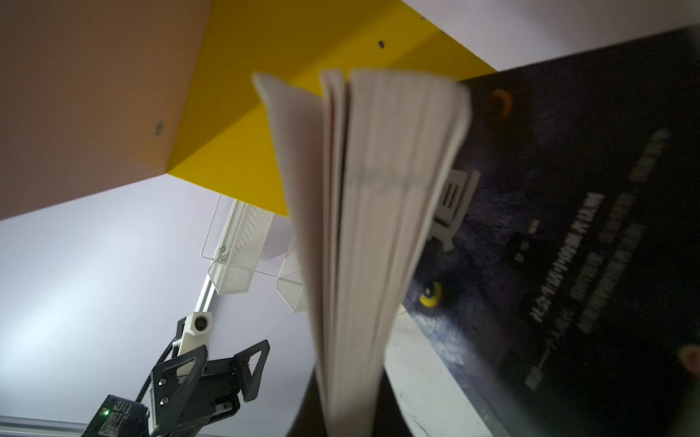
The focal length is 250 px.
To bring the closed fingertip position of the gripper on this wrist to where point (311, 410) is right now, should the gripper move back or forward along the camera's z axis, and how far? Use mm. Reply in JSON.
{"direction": "back", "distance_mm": 33}

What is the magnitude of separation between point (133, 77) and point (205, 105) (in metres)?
0.07

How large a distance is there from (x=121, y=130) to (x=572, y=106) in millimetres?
206

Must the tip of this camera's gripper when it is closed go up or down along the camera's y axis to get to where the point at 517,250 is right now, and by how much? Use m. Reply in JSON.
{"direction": "up", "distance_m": 0.036}

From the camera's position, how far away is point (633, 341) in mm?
68

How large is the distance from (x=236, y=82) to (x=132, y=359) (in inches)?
32.24

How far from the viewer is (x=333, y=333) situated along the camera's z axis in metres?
0.07

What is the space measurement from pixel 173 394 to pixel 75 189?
0.27m

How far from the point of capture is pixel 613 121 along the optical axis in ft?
0.25

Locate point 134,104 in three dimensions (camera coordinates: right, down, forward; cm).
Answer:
(-11.6, -5.5, 13.4)

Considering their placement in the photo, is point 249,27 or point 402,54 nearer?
point 249,27

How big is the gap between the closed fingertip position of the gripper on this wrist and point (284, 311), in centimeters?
70.6

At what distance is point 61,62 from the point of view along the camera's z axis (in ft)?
0.29

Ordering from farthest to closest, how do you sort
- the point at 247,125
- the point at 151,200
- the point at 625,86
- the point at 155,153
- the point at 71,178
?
the point at 151,200
the point at 247,125
the point at 155,153
the point at 71,178
the point at 625,86

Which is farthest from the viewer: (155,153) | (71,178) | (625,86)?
(155,153)

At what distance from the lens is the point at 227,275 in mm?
549

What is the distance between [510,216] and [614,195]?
31mm

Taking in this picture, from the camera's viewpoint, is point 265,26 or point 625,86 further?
point 265,26

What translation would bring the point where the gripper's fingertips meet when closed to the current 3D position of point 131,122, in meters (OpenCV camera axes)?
(-0.119, -0.097, 0.043)

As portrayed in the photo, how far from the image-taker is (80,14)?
9.0cm

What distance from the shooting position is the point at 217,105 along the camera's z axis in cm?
19.4

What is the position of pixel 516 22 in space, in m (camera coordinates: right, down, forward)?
(0.170, -0.178, 0.245)

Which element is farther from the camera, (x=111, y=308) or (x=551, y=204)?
(x=111, y=308)

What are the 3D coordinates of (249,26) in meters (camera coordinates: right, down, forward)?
(-0.075, -0.134, 0.190)

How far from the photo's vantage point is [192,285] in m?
0.65

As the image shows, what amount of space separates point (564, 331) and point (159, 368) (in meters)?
0.39

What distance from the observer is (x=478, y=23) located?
26.5 cm
